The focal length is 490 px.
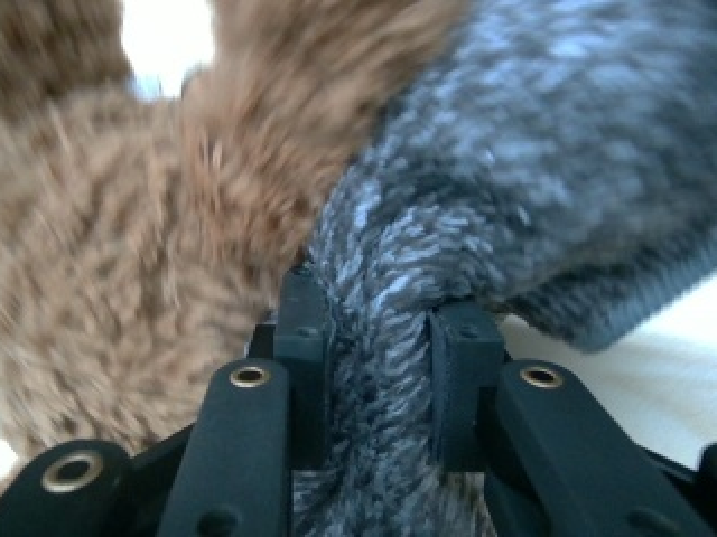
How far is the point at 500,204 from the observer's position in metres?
0.085

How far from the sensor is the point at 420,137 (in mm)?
83

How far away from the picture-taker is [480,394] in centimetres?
7.8

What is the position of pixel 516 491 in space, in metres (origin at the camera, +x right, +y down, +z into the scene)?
(0.022, 0.032, 0.071)

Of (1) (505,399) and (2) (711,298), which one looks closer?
(1) (505,399)

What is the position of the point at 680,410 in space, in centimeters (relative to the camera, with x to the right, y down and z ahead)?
(10.1, 4.5, 16.0)

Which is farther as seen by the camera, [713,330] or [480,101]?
[713,330]

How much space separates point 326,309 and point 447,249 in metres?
0.024

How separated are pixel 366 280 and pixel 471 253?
0.063 ft

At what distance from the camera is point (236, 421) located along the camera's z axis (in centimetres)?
6.2

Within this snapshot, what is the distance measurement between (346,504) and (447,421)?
0.081 ft

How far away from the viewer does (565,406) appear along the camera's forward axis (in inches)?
2.68

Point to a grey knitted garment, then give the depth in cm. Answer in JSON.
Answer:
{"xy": [567, 168], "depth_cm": 8.3}

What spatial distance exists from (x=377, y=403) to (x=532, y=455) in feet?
0.096

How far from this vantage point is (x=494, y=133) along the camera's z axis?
82 millimetres

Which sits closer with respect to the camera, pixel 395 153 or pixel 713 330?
pixel 395 153

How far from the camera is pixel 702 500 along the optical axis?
64mm

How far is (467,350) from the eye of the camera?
77 mm
